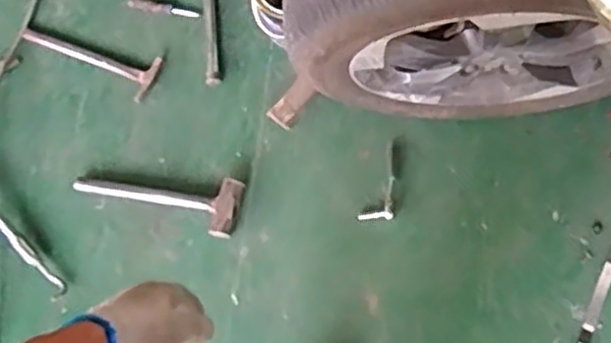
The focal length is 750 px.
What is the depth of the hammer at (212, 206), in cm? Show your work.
Opposite edges: (76, 180), (233, 230)
Physical span across the view ≈ 31.7 cm
Apparent span = √((233 - 76)² + (230 - 180)²) = 165 px
Distance from the camera = focal length · physical span / apparent span = 750 · 31.7 / 165 = 144.1 cm
